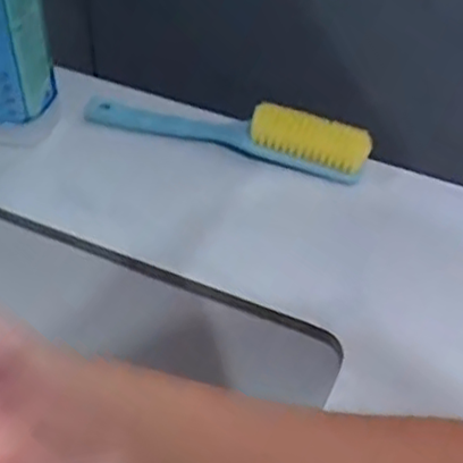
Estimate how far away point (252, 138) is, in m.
0.57
